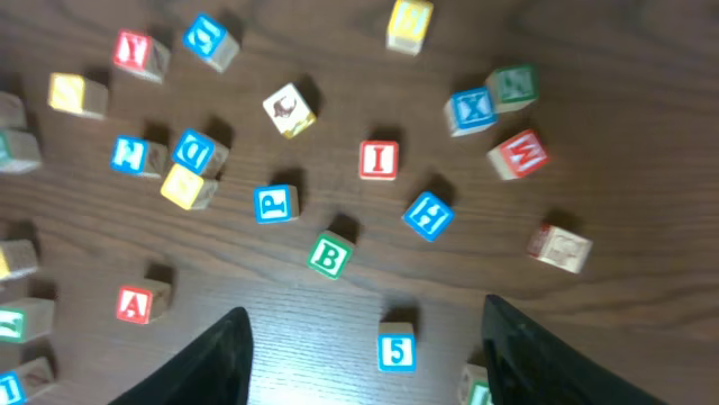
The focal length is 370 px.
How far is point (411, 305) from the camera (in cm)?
32.4
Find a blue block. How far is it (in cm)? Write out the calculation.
Position in the image: (428, 217)
Endpoints: (416, 231), (441, 201)
Apparent size = √((441 - 416)² + (231 - 201)²) = 39 px
Real size ≈ 3.1 cm
Depth = focal length × real size / apparent size = 370 × 3.1 / 39 = 29.4 cm
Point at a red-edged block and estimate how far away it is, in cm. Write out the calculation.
Position in the image: (378, 151)
Endpoints: (360, 160), (398, 160)
Apparent size = 398 - 360 = 38 px
Real size ≈ 3.1 cm
Depth = focal length × real size / apparent size = 370 × 3.1 / 38 = 30.2 cm
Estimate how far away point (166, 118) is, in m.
0.344
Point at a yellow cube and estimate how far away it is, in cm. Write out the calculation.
Position in the image: (188, 190)
Endpoints: (181, 206), (195, 174)
Apparent size = √((195 - 181)² + (206 - 174)²) = 35 px
Real size ≈ 3.0 cm
Depth = focal length × real size / apparent size = 370 × 3.0 / 35 = 31.7 cm
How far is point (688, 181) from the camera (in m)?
0.306
